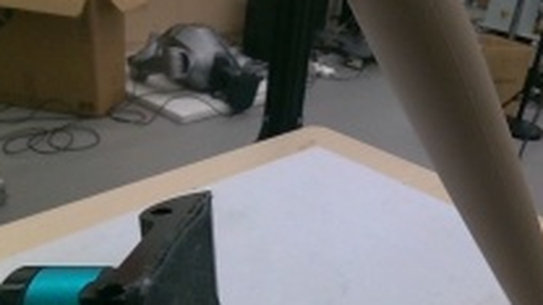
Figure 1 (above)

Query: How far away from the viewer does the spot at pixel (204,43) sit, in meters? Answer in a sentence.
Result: The spot at pixel (204,43) sits 2.59 meters from the camera.
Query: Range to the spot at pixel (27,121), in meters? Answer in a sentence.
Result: The spot at pixel (27,121) has a depth from the camera of 2.25 meters.
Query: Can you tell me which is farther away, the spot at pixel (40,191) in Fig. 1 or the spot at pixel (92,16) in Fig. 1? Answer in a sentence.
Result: Between the spot at pixel (40,191) in Fig. 1 and the spot at pixel (92,16) in Fig. 1, the object deeper in the scene is the spot at pixel (92,16) in Fig. 1.
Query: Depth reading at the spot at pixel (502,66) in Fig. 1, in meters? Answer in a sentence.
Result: The estimated depth of the spot at pixel (502,66) in Fig. 1 from the camera is 2.79 meters.
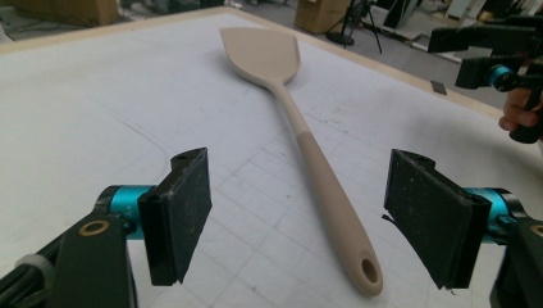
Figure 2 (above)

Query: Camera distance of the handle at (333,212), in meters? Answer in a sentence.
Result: In camera coordinates, the handle at (333,212) has a depth of 0.17 meters.
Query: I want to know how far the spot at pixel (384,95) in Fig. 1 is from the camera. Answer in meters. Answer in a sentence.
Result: The distance from the camera to the spot at pixel (384,95) in Fig. 1 is 3.04 meters.
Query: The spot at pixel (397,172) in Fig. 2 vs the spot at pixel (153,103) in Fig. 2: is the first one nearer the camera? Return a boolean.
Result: True
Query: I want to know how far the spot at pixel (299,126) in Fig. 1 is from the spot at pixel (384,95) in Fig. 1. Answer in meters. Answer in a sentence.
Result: The spot at pixel (384,95) in Fig. 1 lies at a distance from the spot at pixel (299,126) in Fig. 1 of about 1.58 meters.
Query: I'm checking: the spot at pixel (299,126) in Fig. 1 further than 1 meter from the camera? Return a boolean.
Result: True
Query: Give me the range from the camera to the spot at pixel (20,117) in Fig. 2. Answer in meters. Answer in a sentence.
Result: The spot at pixel (20,117) in Fig. 2 is at a depth of 0.21 meters.
